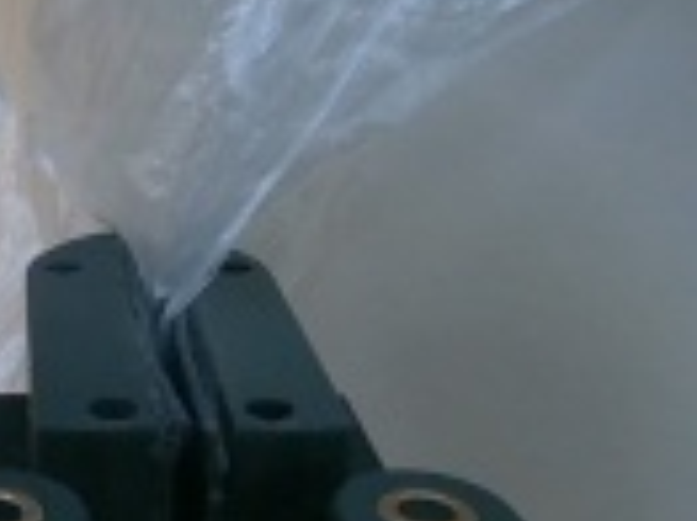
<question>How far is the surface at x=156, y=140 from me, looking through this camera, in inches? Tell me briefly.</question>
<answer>Approximately 4.6 inches.</answer>
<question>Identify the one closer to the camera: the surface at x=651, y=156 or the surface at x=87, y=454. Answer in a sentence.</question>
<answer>It's the surface at x=87, y=454.</answer>
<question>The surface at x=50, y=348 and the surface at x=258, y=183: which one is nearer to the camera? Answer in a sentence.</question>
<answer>The surface at x=50, y=348 is nearer the lens.</answer>
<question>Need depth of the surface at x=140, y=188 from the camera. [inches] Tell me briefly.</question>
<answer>4.7 inches, roughly.</answer>
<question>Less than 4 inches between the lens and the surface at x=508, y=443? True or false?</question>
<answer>False.</answer>
